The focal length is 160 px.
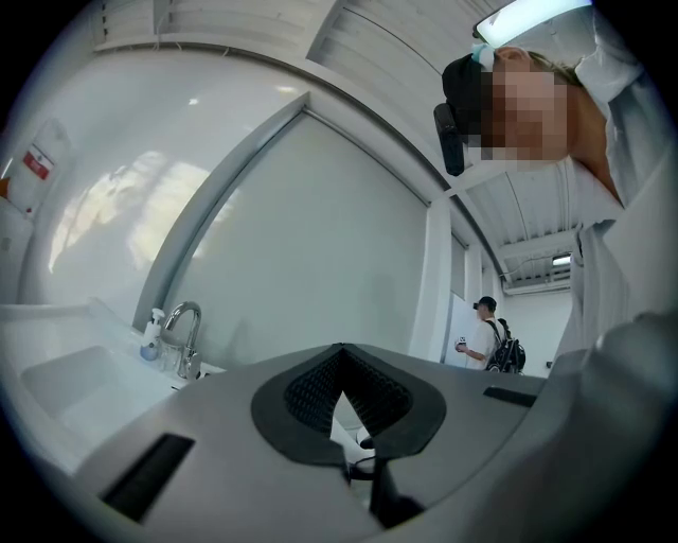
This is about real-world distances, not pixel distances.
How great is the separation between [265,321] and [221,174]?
2.432ft

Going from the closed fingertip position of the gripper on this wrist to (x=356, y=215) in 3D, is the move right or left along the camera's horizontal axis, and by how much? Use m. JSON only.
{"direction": "right", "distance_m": 0.098}

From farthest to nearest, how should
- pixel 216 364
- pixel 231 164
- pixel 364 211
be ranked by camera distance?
pixel 364 211
pixel 231 164
pixel 216 364

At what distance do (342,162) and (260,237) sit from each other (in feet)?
2.821

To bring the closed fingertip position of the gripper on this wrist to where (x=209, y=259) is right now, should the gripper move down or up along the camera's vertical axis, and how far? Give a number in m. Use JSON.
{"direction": "up", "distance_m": 0.101}

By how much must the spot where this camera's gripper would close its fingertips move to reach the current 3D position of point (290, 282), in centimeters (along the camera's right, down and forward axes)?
(-25.9, 1.0, 66.8)

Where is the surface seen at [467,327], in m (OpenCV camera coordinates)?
(1.693, 0.767, 1.752)

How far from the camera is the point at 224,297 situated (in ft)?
2.019

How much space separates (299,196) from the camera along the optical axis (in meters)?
0.877

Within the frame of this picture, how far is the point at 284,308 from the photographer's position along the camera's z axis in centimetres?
74.2

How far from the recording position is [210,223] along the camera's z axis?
625 mm

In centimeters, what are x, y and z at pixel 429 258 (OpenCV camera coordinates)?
(83.1, -11.0, 139.3)

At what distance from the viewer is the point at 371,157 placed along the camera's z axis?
1293 mm

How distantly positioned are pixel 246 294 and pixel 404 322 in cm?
107.2

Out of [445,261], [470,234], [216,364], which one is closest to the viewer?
[216,364]

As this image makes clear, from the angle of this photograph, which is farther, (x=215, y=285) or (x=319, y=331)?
(x=319, y=331)

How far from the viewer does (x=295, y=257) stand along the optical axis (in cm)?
80.9

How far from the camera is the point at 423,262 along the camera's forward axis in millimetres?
1396

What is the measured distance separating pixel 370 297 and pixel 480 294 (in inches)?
71.04

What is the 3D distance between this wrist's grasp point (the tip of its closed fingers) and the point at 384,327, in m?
1.025

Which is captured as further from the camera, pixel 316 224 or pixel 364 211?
pixel 364 211

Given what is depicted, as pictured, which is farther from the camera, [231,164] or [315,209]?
[315,209]

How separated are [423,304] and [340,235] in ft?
2.955

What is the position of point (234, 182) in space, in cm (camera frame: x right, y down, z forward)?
(-56.9, -46.6, 70.4)

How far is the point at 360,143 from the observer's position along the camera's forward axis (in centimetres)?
122.1

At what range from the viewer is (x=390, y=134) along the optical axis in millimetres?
1209

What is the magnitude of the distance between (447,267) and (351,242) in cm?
99.9
